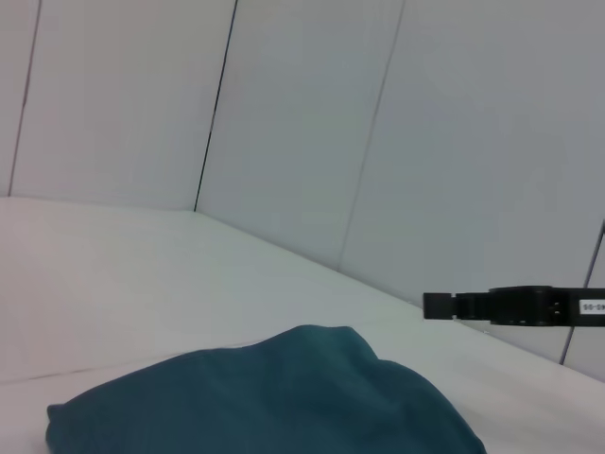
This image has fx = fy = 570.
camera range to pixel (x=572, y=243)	0.772 m.
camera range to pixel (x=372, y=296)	0.901 m.
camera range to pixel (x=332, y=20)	1.052 m.
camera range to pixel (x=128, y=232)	0.920 m.
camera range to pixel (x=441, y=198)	0.897 m.
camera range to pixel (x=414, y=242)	0.926 m.
